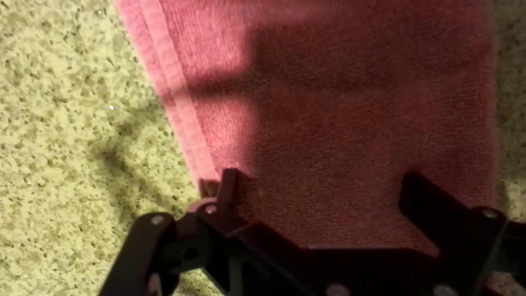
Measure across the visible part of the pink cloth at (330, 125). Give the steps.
Physical span ≈ 15.7 cm
Opposite edges: (172, 125), (493, 125)
Span in pixels = 493 - 172 = 321 px
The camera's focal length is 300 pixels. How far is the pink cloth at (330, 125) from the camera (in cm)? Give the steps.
Depth = focal length * physical span / span in pixels = 300 * 15.7 / 321 = 14.7 cm
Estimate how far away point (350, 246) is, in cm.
16.7
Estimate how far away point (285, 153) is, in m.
0.154
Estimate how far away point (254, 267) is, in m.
0.086
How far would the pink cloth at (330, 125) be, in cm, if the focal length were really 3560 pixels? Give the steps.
Depth = focal length * physical span / span in pixels = 3560 * 15.7 / 321 = 174.1 cm
